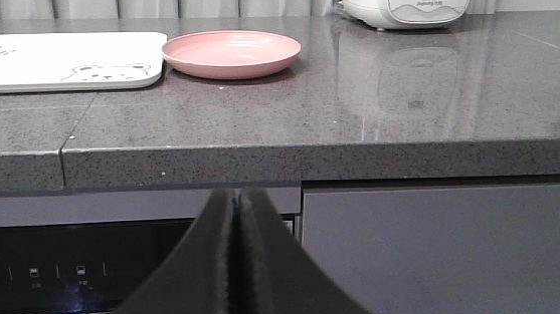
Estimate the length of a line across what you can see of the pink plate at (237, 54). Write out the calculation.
Physical span ≈ 19.0 cm
Edges: (163, 54), (298, 54)
Span in pixels = 298 - 163 = 135 px
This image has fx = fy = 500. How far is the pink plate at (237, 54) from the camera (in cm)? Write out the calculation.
Distance from the camera = focal length × physical span / span in pixels = 500 × 19.0 / 135 = 70.4 cm
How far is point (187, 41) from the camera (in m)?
0.758
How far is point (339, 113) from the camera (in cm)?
54.7
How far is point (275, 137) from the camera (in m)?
0.490
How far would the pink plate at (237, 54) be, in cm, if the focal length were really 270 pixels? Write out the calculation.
Distance from the camera = focal length × physical span / span in pixels = 270 × 19.0 / 135 = 38.0 cm
